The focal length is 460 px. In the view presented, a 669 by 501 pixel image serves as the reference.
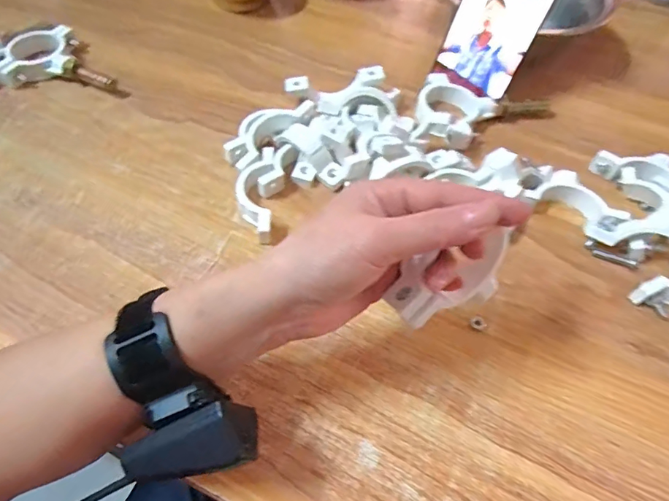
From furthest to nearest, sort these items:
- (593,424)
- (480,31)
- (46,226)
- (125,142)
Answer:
1. (480,31)
2. (125,142)
3. (46,226)
4. (593,424)

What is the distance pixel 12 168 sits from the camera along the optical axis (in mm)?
374

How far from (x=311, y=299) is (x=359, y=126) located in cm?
25.2

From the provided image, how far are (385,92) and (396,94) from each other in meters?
0.012

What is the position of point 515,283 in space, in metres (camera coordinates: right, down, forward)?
(0.133, 0.026, 0.361)

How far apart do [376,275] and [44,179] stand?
0.316 m

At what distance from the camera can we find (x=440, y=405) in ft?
0.981

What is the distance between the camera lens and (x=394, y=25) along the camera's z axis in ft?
2.031

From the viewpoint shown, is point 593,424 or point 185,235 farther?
point 185,235

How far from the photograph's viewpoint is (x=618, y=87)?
543 millimetres

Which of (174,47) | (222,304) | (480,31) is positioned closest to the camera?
(222,304)

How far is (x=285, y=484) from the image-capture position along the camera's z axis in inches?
10.18

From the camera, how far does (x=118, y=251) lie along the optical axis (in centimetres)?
33.9

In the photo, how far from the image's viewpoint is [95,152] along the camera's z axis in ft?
1.277

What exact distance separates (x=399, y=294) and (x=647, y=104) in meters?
0.429

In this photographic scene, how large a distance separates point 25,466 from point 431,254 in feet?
0.766

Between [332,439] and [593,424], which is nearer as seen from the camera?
[332,439]

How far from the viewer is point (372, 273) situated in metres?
0.219

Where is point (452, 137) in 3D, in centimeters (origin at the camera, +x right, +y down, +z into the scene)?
(10.4, -10.2, 44.3)

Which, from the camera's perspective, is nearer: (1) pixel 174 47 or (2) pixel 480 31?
(2) pixel 480 31

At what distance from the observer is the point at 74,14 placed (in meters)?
0.501

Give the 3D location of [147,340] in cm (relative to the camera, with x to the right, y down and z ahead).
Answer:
(-9.3, 4.4, 21.5)

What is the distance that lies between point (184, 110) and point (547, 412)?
15.53 inches
